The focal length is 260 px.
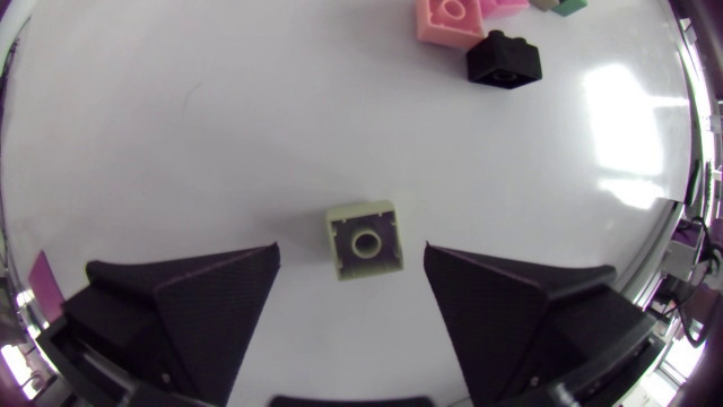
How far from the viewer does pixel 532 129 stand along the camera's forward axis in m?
0.131

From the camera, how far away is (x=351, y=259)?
113 millimetres

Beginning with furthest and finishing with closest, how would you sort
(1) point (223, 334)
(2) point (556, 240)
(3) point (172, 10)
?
(2) point (556, 240)
(3) point (172, 10)
(1) point (223, 334)

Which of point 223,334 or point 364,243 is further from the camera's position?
point 364,243

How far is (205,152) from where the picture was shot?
0.416ft

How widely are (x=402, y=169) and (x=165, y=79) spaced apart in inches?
6.09

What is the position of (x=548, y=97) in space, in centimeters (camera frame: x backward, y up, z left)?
(-12.8, 5.9, -13.4)

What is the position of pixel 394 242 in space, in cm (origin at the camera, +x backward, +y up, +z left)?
(-11.2, -2.6, -2.0)

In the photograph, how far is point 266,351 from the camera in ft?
0.473

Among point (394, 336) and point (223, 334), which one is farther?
point (394, 336)

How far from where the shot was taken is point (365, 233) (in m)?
0.112

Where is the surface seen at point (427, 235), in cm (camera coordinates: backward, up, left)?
(-13.6, -2.9, -4.3)

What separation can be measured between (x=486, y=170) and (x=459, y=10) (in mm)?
91

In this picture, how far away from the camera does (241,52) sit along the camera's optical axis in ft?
0.395

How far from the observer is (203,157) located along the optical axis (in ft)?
0.417

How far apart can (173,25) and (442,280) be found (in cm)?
21.4

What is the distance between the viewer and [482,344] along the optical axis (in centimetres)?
6.1

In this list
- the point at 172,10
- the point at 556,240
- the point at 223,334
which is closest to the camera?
the point at 223,334

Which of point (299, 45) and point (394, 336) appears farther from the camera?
point (394, 336)

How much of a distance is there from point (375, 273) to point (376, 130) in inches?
2.76

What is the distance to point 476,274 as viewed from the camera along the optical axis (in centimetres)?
7.2

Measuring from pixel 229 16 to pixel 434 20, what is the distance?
0.382ft

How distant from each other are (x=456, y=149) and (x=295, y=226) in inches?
3.82
